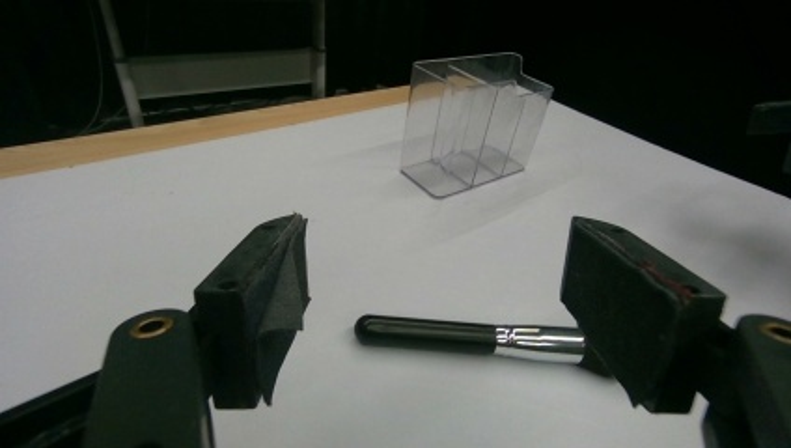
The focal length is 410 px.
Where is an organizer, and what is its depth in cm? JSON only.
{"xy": [478, 103], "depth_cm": 31.5}
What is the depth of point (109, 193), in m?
0.311
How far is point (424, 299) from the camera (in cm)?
26.5
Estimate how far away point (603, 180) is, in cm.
42.7
